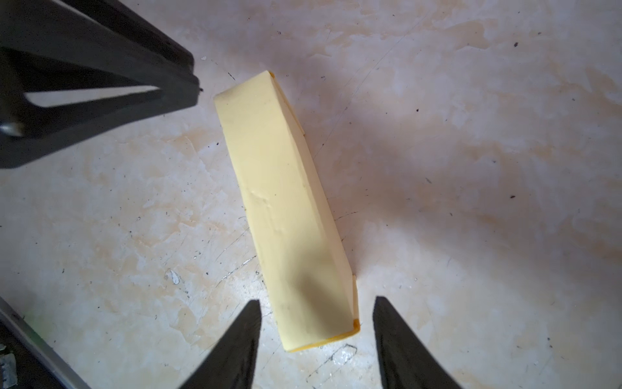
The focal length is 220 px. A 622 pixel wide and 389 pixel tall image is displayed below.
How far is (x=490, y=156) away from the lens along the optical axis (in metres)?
0.199

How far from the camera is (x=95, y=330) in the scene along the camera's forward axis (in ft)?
0.855

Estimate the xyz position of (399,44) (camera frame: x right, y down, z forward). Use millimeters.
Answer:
(87, -140, 226)

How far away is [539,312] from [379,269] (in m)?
0.130

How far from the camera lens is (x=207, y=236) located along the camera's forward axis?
0.805ft

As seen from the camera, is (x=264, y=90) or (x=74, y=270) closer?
(x=264, y=90)

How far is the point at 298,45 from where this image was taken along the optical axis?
0.248m

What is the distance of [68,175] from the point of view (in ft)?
0.967

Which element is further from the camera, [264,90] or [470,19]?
[470,19]

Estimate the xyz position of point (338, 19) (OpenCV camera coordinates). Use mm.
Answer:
(25, -176, 242)

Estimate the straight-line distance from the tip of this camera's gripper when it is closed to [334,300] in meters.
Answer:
0.022

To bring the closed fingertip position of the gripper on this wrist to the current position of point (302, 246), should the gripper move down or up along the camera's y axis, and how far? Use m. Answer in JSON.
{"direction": "up", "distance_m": 0.022}

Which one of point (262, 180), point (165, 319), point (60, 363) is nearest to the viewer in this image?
point (262, 180)

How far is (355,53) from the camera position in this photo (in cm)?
23.4

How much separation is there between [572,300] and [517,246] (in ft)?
0.173

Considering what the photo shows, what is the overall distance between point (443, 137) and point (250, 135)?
17.9 centimetres

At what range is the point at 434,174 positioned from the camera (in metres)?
0.206

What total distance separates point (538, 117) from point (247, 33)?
311 mm

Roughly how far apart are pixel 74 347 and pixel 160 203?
194mm

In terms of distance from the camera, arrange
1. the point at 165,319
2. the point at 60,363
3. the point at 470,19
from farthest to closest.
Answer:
the point at 60,363 → the point at 165,319 → the point at 470,19

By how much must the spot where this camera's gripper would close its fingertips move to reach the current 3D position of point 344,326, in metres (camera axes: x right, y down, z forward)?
(0.016, 0.015, 0.017)

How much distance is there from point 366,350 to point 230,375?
0.168 meters

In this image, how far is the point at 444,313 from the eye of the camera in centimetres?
19.3

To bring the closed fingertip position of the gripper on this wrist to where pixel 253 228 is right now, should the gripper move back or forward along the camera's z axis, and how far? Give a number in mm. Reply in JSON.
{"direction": "forward", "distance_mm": 30}

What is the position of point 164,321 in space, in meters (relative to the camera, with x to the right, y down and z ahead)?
(-0.169, 0.138, 0.244)

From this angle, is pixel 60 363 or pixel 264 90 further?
pixel 60 363

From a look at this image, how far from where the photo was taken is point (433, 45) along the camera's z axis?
21.9 centimetres
